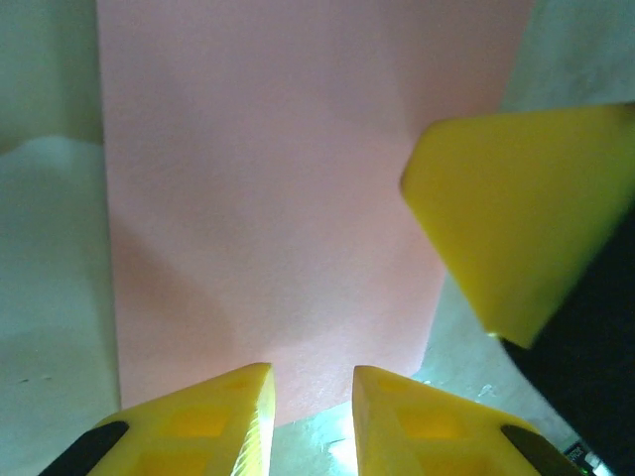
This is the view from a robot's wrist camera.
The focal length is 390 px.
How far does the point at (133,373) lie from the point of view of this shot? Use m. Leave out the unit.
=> 0.083
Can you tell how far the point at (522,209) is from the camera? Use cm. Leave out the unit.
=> 5.0
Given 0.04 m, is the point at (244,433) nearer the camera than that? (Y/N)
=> N
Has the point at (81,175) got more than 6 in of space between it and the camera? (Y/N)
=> N
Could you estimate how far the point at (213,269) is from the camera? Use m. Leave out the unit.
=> 0.083
